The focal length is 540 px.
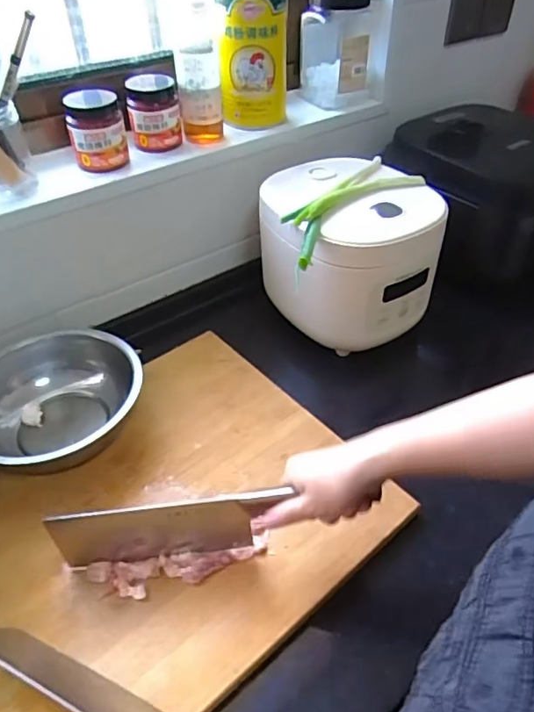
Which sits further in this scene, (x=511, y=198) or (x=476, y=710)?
(x=511, y=198)

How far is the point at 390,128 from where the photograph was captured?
896 mm

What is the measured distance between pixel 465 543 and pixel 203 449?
0.301m

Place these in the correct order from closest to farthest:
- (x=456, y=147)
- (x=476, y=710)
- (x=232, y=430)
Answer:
1. (x=476, y=710)
2. (x=232, y=430)
3. (x=456, y=147)

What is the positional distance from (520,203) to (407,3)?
35.6 centimetres

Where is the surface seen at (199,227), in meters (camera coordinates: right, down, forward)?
(-0.100, -0.192, 0.800)

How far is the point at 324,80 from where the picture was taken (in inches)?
32.00

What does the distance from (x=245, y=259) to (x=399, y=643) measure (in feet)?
1.965

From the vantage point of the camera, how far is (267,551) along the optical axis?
1.757 ft

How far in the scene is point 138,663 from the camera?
18.46 inches

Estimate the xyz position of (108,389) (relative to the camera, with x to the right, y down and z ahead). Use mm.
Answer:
(-198, 42, 681)

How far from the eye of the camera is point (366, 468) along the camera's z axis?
43.3cm

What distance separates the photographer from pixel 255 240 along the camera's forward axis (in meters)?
0.872

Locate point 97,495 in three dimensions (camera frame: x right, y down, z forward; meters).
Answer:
(-0.183, 0.151, 0.592)

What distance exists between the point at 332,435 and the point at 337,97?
0.534m

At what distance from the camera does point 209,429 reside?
653 millimetres

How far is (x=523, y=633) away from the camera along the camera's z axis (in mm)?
207

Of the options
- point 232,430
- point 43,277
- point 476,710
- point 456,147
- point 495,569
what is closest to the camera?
point 476,710

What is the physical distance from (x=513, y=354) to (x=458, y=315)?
0.116 m

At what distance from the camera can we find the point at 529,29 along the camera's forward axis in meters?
0.997

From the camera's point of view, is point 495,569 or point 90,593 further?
point 90,593

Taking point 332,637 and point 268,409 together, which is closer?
point 332,637

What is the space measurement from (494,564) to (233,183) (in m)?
0.651
